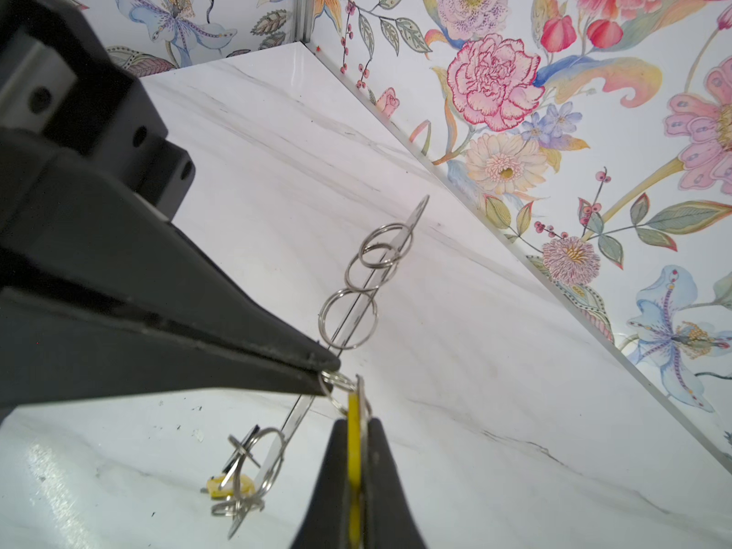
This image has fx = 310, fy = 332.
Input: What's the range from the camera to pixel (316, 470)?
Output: Roughly 33.9 cm.
